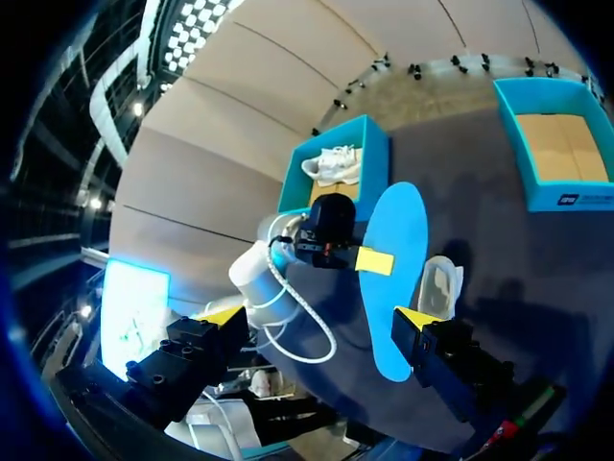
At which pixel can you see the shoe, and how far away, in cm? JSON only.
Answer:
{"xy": [440, 284], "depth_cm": 38.2}

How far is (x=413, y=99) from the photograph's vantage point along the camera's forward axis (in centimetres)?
145.7

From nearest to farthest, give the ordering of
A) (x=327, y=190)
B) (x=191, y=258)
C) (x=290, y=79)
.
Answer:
1. (x=327, y=190)
2. (x=191, y=258)
3. (x=290, y=79)

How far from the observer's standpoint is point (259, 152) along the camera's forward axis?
1804mm

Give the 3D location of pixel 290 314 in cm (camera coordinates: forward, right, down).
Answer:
(42.2, -6.7, 17.3)

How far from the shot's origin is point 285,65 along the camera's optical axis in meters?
1.626

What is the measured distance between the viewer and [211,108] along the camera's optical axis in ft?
4.778

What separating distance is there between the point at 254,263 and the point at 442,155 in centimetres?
56.0

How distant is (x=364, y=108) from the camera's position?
6.329 feet

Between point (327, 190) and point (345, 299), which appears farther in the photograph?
point (327, 190)

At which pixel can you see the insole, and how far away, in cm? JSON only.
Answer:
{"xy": [398, 270], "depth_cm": 20.0}

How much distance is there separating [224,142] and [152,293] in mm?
1461

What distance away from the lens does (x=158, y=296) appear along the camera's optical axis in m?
1.245

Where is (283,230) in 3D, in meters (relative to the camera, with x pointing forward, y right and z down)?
(0.360, -0.067, -0.010)

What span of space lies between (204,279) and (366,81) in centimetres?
301.0

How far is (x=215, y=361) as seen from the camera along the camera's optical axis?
0.225 ft

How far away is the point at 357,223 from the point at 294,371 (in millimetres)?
620

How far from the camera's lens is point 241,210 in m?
1.788

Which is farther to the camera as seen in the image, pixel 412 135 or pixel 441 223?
pixel 412 135
